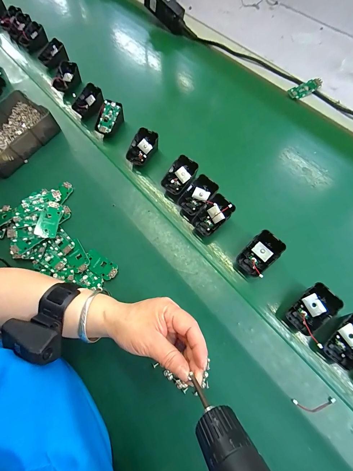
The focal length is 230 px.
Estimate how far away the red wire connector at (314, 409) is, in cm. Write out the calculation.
Edge pixels: (292, 403), (336, 400)
Real size ≈ 5.5 cm
Apparent size = √((336 − 292)² + (403 − 400)²) = 44 px
Depth = focal length × real size ÷ apparent size = 230 × 5.5 ÷ 44 = 28.8 cm
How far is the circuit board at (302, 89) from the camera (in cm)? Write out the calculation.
Edge pixels: (289, 96), (322, 81)
Real size ≈ 8.1 cm
Apparent size = √((322 − 289)² + (96 − 81)²) = 36 px
Depth = focal length × real size ÷ apparent size = 230 × 8.1 ÷ 36 = 51.8 cm
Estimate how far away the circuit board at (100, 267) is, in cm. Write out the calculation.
Edge pixels: (86, 253), (116, 275)
Real size ≈ 6.1 cm
Apparent size = √((116 − 86)² + (275 − 253)²) = 37 px
Depth = focal length × real size ÷ apparent size = 230 × 6.1 ÷ 37 = 37.9 cm
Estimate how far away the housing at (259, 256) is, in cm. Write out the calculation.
Edge pixels: (275, 236), (242, 275)
Real size ≈ 7.8 cm
Apparent size = √((275 − 242)² + (275 − 236)²) = 51 px
Depth = focal length × real size ÷ apparent size = 230 × 7.8 ÷ 51 = 35.2 cm
